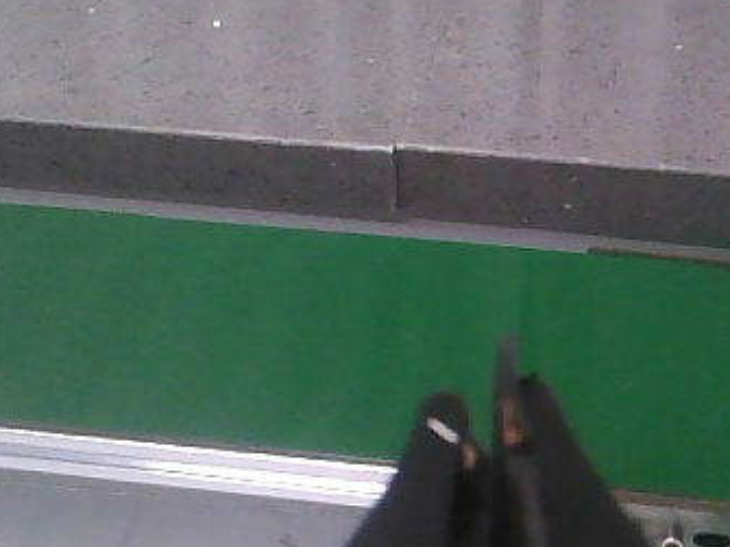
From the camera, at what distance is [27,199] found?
60.4cm

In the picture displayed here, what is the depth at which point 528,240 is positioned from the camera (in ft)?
1.82

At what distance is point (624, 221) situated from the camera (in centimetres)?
53.6

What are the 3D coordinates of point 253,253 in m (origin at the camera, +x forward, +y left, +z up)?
(0.506, 0.051, 0.009)

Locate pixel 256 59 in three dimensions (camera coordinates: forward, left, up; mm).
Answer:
(643, 65, 128)

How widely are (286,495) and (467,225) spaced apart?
20.3cm

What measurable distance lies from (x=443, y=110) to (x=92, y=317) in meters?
0.22

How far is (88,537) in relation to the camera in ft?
1.53

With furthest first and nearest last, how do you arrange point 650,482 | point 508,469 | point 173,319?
point 173,319
point 650,482
point 508,469

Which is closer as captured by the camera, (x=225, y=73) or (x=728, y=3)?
(x=225, y=73)

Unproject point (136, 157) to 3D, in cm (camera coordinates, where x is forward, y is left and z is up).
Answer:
(57.4, 11.9, 6.1)

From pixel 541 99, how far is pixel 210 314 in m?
0.23

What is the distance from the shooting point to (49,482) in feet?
1.41

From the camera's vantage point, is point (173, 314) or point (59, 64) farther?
point (59, 64)

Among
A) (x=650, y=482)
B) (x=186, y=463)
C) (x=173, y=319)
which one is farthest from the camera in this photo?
(x=173, y=319)

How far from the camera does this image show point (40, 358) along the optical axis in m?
0.45

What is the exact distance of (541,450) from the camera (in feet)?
0.32

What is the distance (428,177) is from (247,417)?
183mm

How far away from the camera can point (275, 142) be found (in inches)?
21.75

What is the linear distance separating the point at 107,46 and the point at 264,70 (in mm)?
106

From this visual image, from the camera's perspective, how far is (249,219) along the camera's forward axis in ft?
1.91

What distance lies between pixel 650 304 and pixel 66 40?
40.2 cm

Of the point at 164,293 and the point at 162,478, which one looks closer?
the point at 162,478
